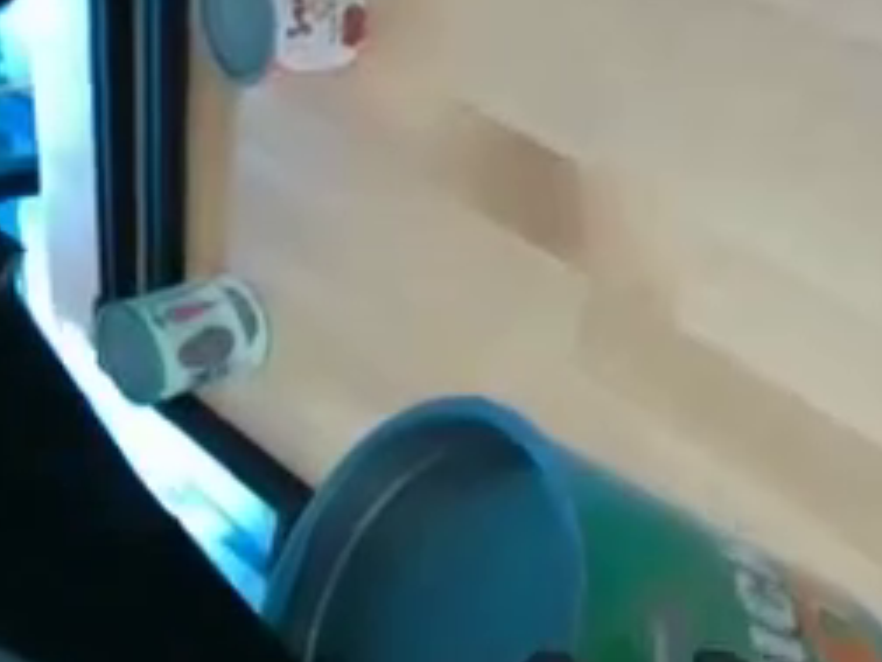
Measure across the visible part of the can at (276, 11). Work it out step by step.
True size ~ 8.0 cm
Edge pixels: (201, 16), (365, 6)
Size in pixels = sqrt((365 - 201)**2 + (16 - 6)**2) = 164 px
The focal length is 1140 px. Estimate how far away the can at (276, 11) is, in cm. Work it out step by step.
Depth = focal length * true size / size in pixels = 1140 * 8.0 / 164 = 55.6 cm
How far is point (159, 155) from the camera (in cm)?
70.1
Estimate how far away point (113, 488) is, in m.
0.151
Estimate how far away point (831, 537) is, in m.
0.491
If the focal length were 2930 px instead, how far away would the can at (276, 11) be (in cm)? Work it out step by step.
Depth = focal length * true size / size in pixels = 2930 * 8.0 / 164 = 142.9 cm
